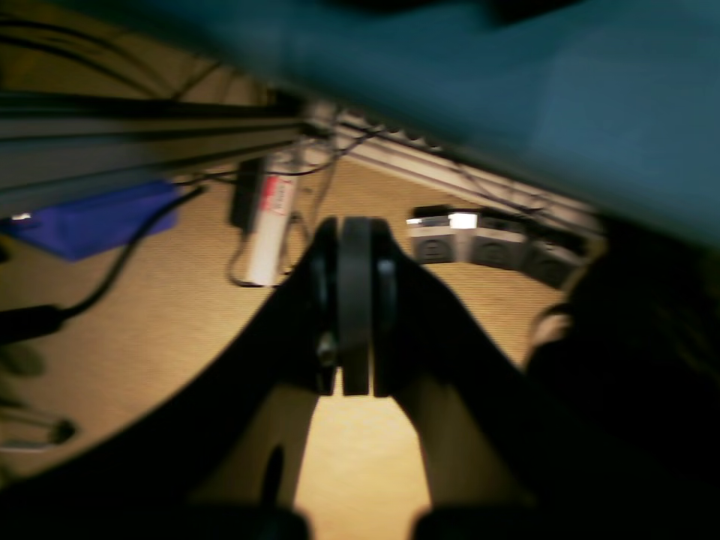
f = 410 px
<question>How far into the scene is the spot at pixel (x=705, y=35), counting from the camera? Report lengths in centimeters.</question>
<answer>12.7 centimeters</answer>
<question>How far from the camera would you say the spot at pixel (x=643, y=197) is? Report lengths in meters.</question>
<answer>0.147 meters</answer>
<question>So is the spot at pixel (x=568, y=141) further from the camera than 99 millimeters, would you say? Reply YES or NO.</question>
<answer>YES</answer>
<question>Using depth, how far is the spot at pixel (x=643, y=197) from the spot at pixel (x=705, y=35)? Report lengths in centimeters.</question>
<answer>5.2 centimeters</answer>
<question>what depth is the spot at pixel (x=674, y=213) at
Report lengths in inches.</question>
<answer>5.8 inches</answer>
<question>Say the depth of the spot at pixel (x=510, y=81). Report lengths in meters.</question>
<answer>0.140 meters</answer>
